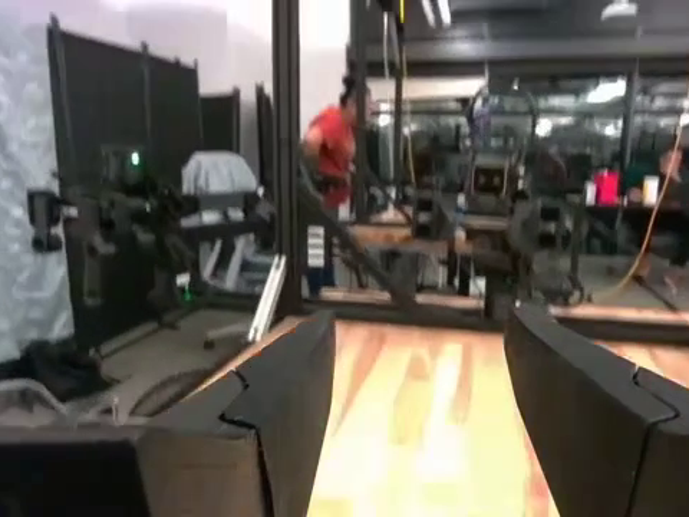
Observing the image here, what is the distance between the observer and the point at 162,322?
333.2cm

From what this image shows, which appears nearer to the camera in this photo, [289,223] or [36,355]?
[289,223]

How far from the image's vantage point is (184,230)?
886mm

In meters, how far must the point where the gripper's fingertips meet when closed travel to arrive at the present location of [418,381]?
0.494

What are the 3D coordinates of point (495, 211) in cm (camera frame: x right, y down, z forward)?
(19.5, -6.0, 58.6)

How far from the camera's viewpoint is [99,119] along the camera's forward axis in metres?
2.782

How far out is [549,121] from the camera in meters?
4.294

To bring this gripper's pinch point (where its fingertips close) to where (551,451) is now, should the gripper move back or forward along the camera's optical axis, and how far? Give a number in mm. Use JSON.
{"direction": "back", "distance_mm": 26}

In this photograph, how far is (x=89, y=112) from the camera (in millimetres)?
2722

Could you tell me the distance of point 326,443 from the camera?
1.498 feet

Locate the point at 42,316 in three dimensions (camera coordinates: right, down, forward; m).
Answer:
(-1.474, 0.285, 2.415)

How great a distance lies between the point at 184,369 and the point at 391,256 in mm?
1404

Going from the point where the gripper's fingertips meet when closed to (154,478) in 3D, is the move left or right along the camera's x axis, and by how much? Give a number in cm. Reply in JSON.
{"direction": "left", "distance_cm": 3.6}

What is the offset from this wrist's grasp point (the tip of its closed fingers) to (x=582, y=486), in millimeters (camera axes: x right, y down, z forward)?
(18, 19, -37)

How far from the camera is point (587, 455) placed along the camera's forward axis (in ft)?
0.227

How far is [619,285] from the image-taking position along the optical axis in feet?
12.241

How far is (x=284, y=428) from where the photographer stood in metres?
0.072

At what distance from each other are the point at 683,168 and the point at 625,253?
0.981 meters

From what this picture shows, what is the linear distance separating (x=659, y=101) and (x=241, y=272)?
4.035 metres

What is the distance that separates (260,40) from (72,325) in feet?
8.589

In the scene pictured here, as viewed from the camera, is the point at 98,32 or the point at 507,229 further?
the point at 98,32

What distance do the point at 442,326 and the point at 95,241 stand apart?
559mm

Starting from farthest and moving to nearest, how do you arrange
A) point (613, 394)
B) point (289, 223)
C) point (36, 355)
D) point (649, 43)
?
point (649, 43) > point (36, 355) > point (289, 223) > point (613, 394)

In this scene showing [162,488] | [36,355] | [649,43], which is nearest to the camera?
[162,488]

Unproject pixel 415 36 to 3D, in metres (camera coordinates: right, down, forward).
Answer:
(0.694, -2.149, 4.461)

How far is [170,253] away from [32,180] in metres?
1.992
